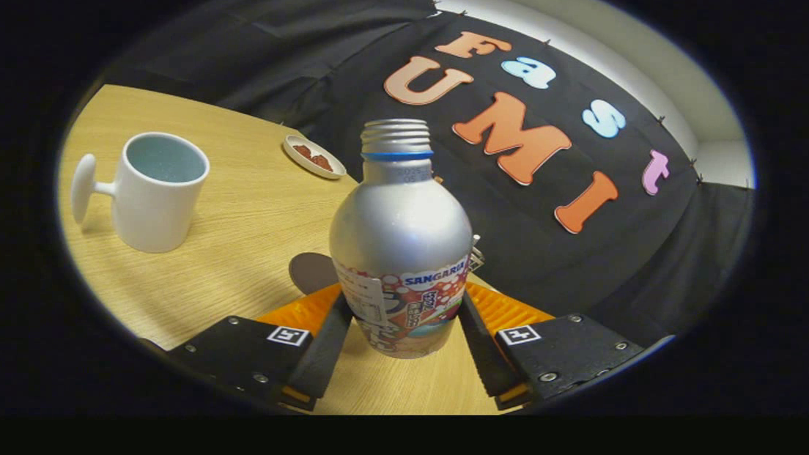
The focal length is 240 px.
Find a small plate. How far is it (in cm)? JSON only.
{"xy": [331, 175], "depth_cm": 58.2}
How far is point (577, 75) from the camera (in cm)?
70.9
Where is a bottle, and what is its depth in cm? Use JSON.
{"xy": [400, 228], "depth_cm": 8.8}
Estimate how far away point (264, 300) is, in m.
0.190
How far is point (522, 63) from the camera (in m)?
0.780
